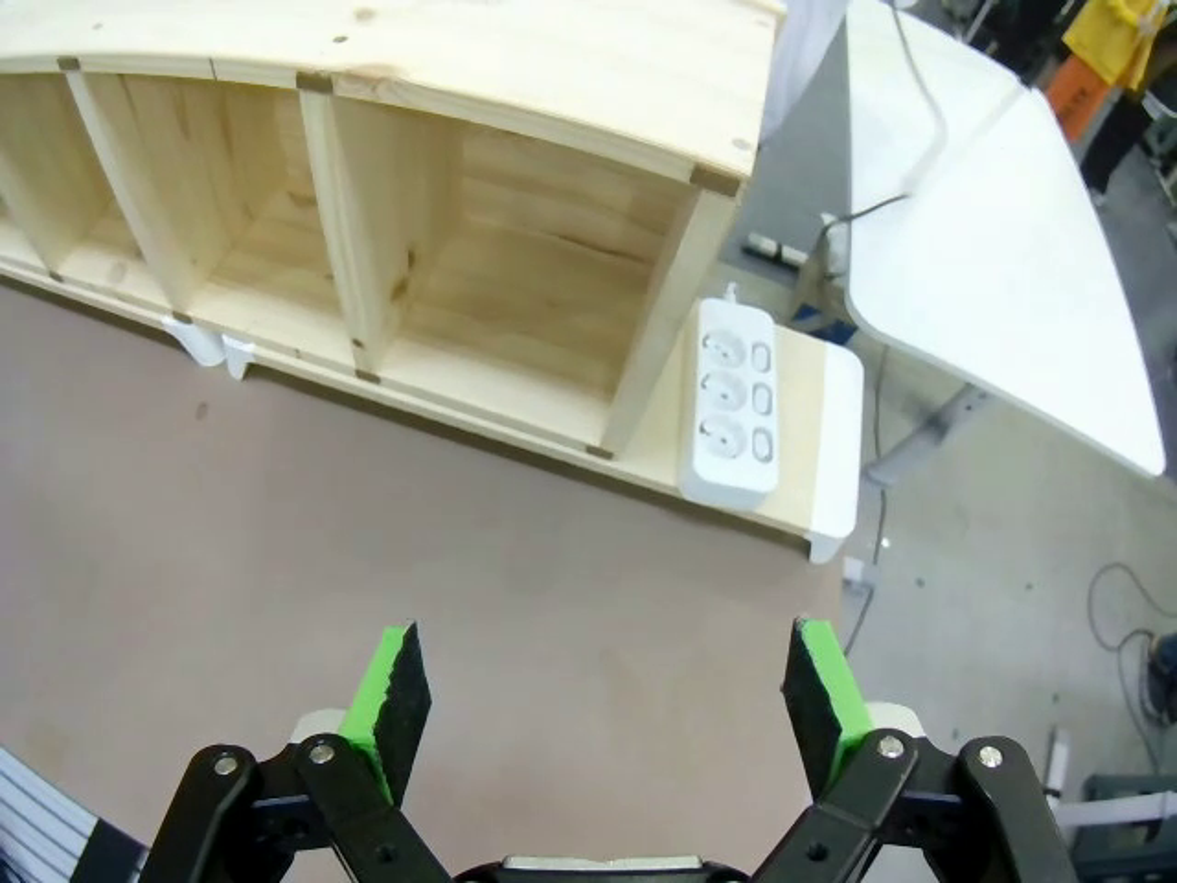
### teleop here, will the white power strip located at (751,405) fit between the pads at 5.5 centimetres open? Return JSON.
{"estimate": false}

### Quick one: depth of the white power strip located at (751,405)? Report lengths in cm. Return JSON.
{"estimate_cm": 51.5}

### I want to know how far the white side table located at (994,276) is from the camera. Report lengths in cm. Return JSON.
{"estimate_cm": 83.0}

